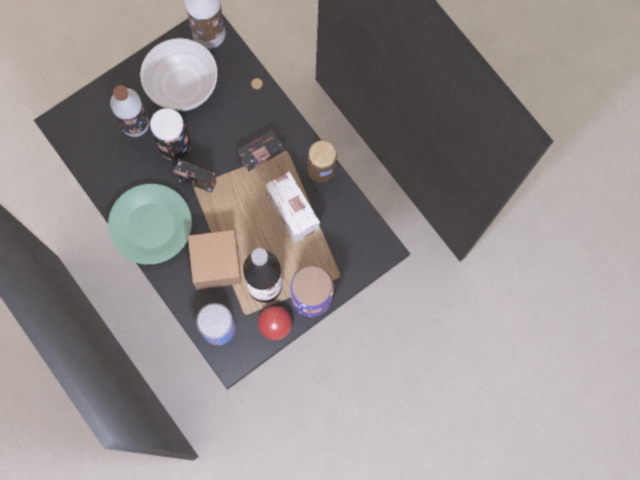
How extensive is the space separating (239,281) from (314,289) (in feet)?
0.653

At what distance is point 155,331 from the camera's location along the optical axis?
10.037 feet

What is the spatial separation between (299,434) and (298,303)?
1090 mm

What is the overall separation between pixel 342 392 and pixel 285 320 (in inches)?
40.24

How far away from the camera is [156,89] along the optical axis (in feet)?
7.296

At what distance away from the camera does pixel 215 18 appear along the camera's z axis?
7.029 ft

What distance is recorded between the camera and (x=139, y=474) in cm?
295.7

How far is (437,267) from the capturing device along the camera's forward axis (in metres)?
3.126

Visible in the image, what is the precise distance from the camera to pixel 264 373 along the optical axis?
3035 mm

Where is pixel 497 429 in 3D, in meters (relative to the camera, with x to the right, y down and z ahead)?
(0.548, 0.585, 3.010)

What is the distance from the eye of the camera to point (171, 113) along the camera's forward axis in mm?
2076

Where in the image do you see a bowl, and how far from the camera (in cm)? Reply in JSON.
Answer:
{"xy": [179, 74], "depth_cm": 224.6}

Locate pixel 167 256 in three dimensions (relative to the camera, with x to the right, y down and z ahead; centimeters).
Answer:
(-33.3, 3.6, 213.0)

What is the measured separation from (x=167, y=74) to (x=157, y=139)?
0.232m

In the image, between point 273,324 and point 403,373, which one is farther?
point 403,373

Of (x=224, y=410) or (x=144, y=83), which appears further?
(x=224, y=410)

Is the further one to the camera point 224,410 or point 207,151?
point 224,410

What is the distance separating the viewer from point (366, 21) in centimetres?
249.4
